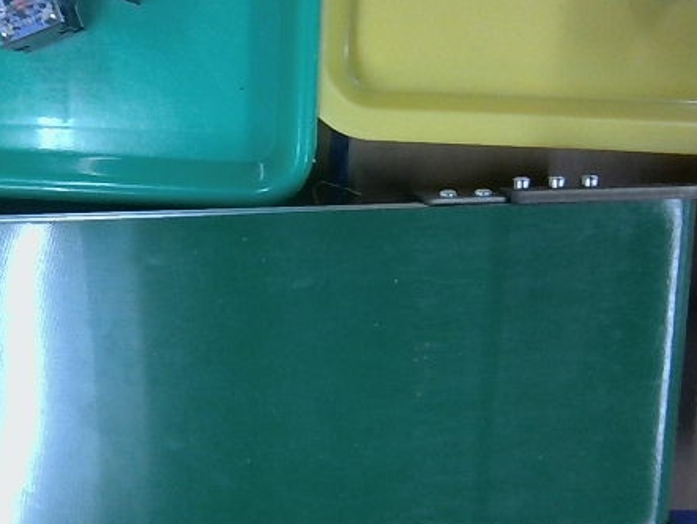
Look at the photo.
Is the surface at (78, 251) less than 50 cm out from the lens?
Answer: yes
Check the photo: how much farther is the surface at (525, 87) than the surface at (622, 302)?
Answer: approx. 5.0 cm
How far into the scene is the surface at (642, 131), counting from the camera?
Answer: approx. 35.1 cm
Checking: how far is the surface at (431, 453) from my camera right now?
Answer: approx. 32.8 cm
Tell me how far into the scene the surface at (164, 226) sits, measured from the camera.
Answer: approx. 31.1 cm
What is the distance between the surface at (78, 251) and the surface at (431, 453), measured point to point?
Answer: approx. 17.9 cm
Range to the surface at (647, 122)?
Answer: approx. 35.1 cm
